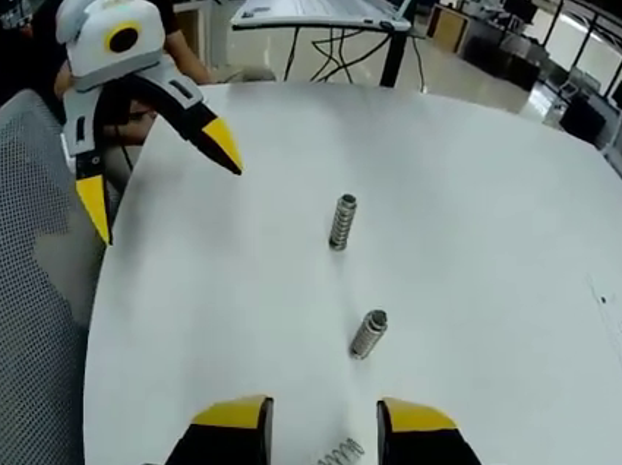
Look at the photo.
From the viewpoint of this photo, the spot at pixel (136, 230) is 27.3 centimetres away.
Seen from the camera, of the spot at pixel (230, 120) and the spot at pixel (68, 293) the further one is the spot at pixel (230, 120).
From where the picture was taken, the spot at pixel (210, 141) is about 23.1 centimetres away.
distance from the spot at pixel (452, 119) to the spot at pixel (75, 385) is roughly 65.6 centimetres
